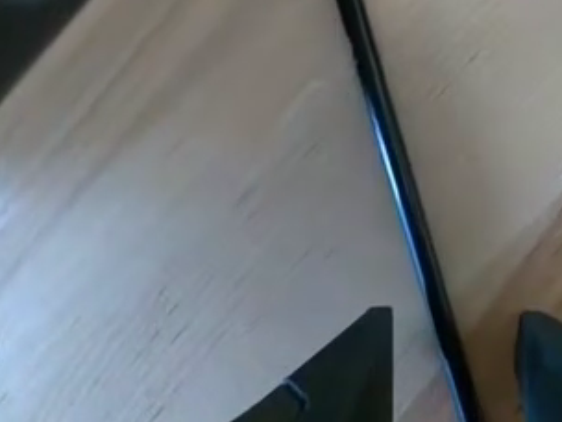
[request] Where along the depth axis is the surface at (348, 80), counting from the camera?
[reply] 10.4 centimetres.
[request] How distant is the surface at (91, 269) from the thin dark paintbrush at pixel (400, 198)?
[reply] 5.9 centimetres.
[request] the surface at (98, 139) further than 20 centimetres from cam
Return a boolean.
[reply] False
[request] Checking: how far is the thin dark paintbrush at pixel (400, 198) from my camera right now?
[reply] 10.0 centimetres.
